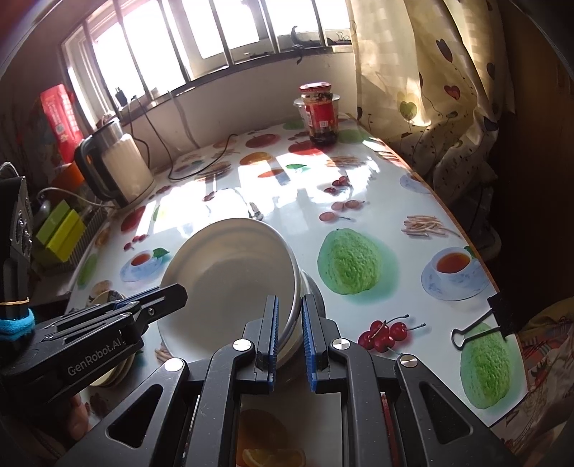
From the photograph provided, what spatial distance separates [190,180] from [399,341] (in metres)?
0.507

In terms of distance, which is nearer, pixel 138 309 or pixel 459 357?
pixel 138 309

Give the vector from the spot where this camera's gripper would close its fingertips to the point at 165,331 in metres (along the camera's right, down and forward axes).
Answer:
(-0.088, 0.026, 0.004)

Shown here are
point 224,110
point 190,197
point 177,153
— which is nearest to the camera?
point 190,197

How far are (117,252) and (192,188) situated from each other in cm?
21.8

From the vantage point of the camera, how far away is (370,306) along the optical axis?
19.8 centimetres

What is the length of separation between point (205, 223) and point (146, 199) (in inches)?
10.97

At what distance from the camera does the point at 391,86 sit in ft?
1.289

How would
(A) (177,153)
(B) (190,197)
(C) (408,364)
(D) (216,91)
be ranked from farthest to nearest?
(A) (177,153) → (D) (216,91) → (B) (190,197) → (C) (408,364)

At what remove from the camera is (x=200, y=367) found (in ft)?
0.220

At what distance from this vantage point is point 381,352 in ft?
0.546

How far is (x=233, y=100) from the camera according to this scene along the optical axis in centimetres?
54.2

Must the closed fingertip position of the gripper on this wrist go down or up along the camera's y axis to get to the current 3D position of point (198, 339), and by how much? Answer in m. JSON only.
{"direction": "down", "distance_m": 0.035}

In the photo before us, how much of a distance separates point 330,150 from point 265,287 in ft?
1.172

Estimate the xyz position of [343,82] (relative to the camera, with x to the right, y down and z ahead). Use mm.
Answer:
(171, -490, 521)

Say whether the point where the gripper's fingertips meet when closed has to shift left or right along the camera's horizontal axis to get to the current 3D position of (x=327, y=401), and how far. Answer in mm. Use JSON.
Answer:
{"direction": "right", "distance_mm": 34}

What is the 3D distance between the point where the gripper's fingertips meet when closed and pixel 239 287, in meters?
0.055

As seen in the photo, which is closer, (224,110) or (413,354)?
(413,354)

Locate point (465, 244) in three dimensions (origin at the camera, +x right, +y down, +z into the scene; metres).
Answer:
(0.221, 0.001, 0.207)

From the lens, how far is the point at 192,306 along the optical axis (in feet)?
0.523

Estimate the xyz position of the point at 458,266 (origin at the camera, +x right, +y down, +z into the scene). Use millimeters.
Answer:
(195, 26, 193)

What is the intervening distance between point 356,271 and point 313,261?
0.163 feet

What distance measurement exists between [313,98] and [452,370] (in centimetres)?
46.8

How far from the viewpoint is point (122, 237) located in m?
0.392

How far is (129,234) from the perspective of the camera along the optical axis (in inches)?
15.44

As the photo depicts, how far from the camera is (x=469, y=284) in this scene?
6.93 inches
